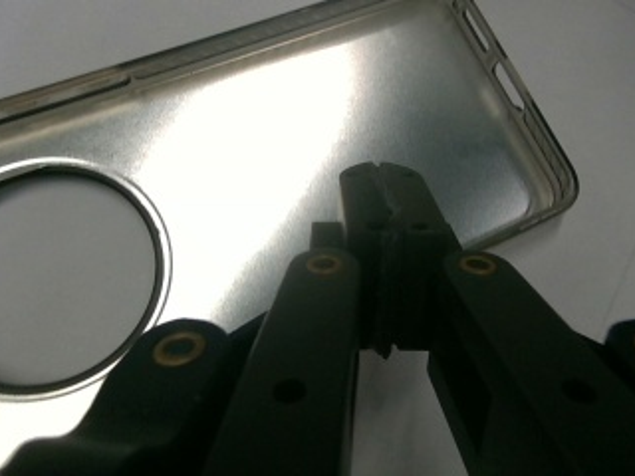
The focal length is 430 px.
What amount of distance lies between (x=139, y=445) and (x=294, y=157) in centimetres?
8.3

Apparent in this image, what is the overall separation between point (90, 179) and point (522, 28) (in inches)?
5.19

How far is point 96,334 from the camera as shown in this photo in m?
0.10

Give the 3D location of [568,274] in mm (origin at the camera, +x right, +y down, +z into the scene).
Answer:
(68, 10, 112)

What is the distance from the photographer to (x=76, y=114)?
117 mm

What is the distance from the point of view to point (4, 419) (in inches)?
3.94

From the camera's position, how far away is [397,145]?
118 mm

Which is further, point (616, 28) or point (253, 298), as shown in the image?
point (616, 28)

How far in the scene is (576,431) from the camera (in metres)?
0.04

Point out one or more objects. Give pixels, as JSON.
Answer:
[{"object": "clear phone case", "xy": [254, 127]}]

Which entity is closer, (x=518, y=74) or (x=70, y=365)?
(x=70, y=365)

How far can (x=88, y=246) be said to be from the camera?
110 millimetres

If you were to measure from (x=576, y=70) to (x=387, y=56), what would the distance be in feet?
0.19

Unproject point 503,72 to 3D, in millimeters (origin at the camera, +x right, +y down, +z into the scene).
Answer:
(55, -49, 124)

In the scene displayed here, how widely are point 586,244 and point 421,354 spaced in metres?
0.06

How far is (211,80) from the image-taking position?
0.12 meters

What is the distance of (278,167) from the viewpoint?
0.12m
